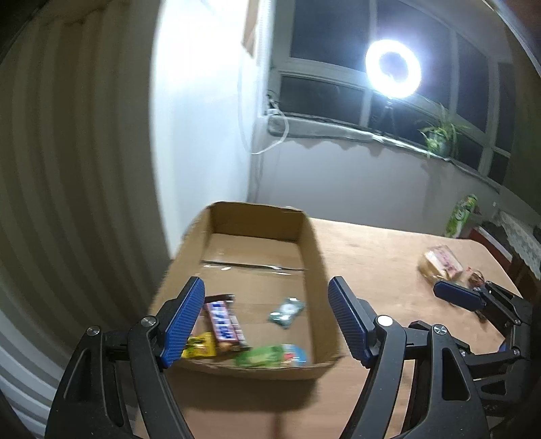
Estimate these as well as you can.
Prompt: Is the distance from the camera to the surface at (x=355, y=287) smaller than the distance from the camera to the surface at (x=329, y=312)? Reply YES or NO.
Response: NO

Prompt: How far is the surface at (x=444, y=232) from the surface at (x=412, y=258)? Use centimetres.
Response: 90.3 centimeters

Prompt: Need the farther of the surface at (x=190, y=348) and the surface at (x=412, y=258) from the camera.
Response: the surface at (x=412, y=258)

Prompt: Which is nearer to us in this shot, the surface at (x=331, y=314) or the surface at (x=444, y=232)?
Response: the surface at (x=331, y=314)

